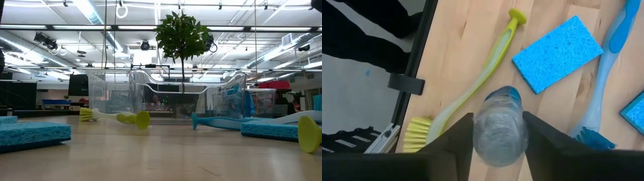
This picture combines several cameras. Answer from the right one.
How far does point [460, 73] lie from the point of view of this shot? 0.252 meters
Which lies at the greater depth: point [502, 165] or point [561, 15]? point [561, 15]
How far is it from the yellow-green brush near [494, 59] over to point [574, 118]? 0.139 meters
